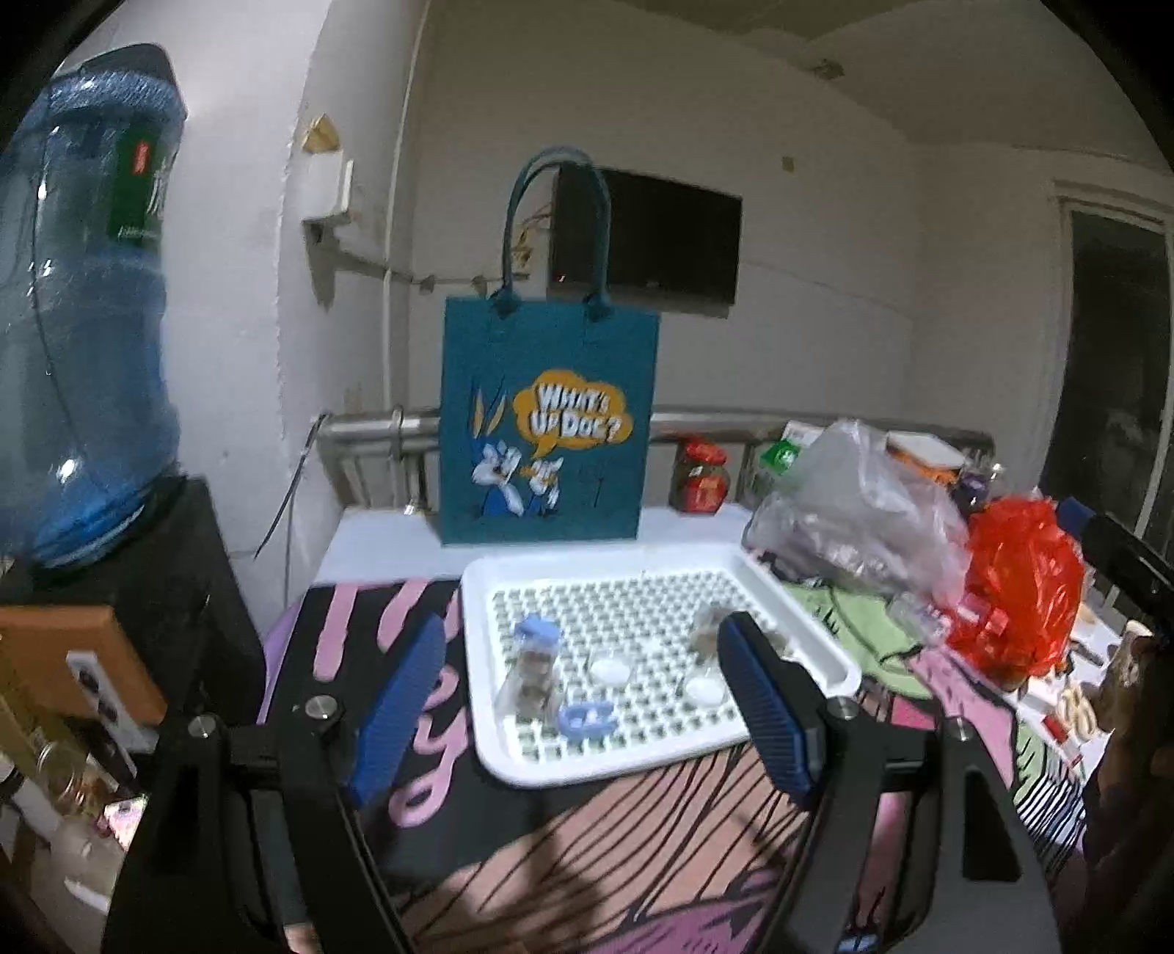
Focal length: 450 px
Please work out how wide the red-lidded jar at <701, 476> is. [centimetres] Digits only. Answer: 8.6
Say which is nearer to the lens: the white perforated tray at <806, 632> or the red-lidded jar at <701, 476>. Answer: white perforated tray
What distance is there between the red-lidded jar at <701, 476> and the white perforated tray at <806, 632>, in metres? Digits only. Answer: 0.313
